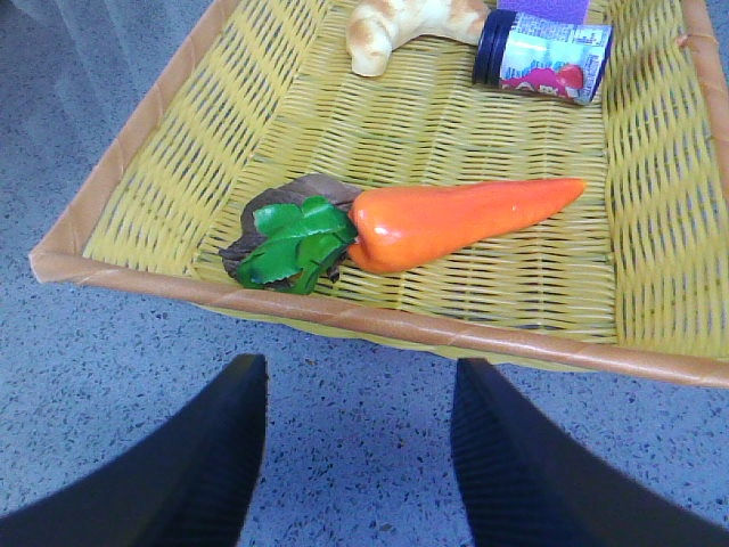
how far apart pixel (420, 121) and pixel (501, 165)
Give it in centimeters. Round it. Roughly 6 centimeters.
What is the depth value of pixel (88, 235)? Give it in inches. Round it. Roughly 9 inches.
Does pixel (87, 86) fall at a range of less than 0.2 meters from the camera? No.
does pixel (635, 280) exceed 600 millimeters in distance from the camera No.
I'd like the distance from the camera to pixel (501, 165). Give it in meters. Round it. Roughly 0.34 meters.
